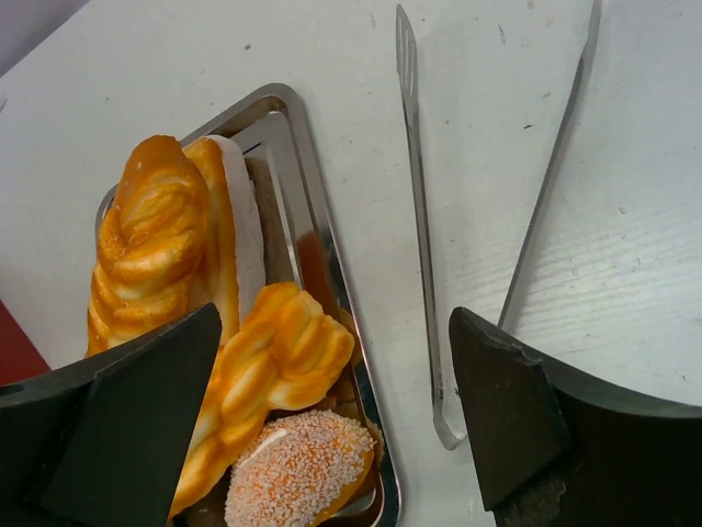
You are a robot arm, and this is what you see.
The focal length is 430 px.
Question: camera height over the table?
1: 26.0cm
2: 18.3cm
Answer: 1

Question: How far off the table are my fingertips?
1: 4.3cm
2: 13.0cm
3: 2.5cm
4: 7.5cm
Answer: 2

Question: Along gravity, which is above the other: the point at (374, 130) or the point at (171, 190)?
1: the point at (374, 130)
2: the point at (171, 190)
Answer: 2

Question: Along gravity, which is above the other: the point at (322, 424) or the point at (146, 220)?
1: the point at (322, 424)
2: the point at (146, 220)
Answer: 2

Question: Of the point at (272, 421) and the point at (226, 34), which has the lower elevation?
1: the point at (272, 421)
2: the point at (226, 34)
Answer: 2

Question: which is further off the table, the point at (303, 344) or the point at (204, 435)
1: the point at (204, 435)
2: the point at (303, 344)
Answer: 1

